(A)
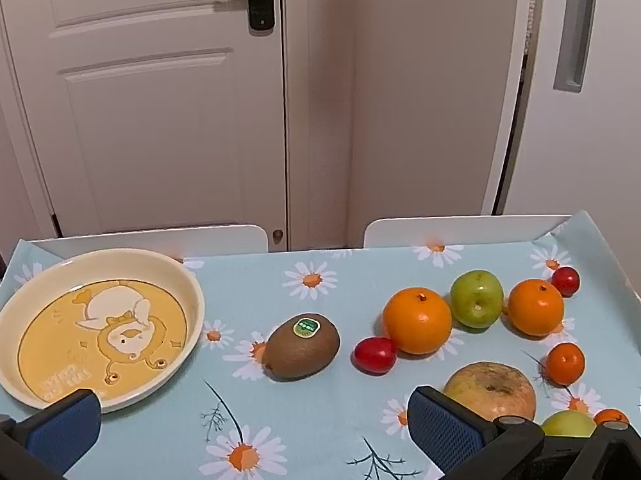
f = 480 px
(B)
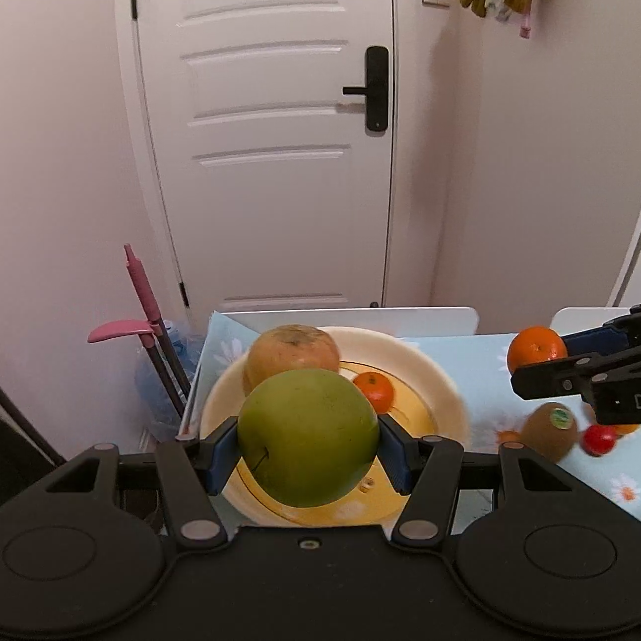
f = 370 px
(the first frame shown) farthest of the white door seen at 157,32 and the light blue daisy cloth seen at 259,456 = the white door
